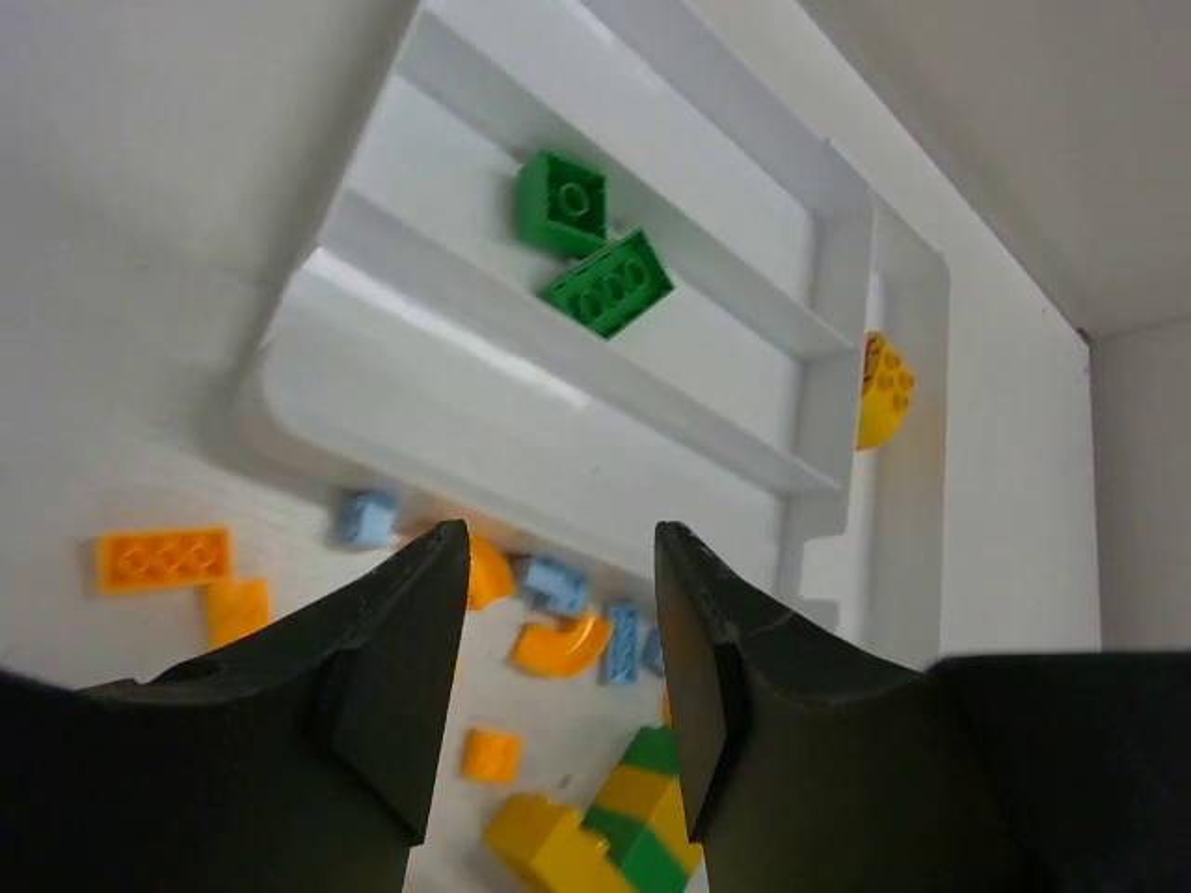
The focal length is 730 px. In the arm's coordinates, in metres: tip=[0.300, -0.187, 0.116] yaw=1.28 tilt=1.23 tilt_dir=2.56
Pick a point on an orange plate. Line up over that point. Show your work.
Orange plate: pixel (164, 557)
Spot straight below the gripper: (364, 573)
Gap right in the image ≈ -0.059 m
Gap up in the image ≈ 0.001 m
Image right, in the arm's axes = (cos(yaw), sin(yaw)) = (cos(1.28), sin(1.28)) = (0.287, 0.958)
Image up, in the arm's axes = (-sin(yaw), cos(yaw)) = (-0.958, 0.287)
Move = gap right · image right + gap up · image up = -0.059 · (0.287, 0.958) + 0.001 · (-0.958, 0.287) = (-0.018, -0.056) m
New position = tip + move = (0.300, -0.187) + (-0.018, -0.056) = (0.282, -0.243) m
Length of the move = √((-0.018)² + (-0.056)²) = 0.059 m
Lined up to begin with (within 0.02 m)? 0.059 ≥ 0.02, so no
